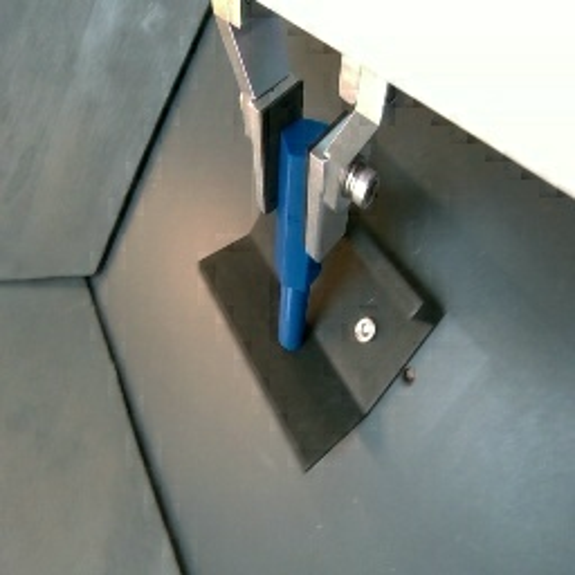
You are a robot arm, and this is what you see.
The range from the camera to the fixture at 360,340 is 18.6 centimeters.
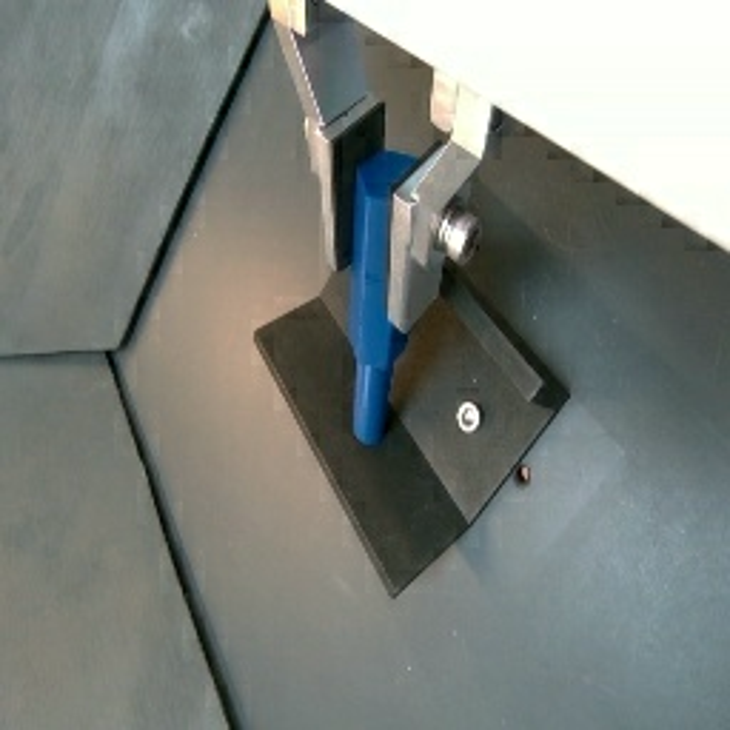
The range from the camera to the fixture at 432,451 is 20.1 centimeters.
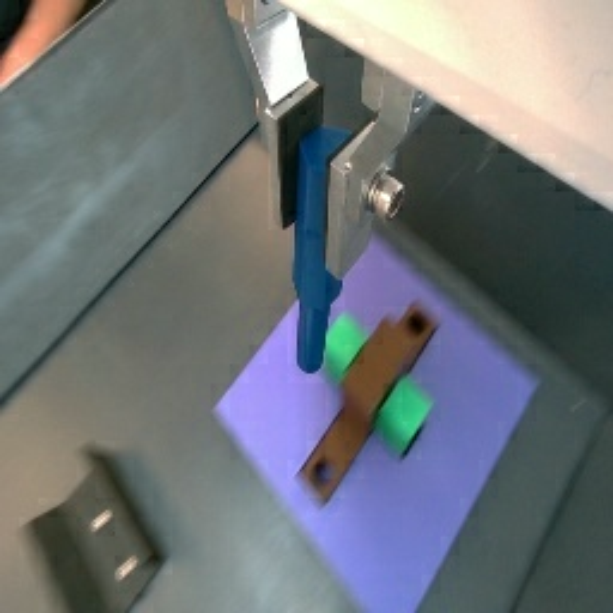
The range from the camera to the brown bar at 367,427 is 33.0 centimeters.
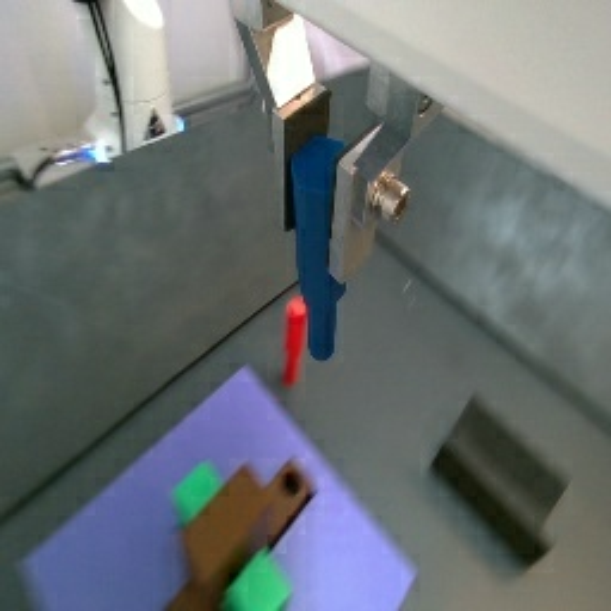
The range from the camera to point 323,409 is 46.9 centimeters.
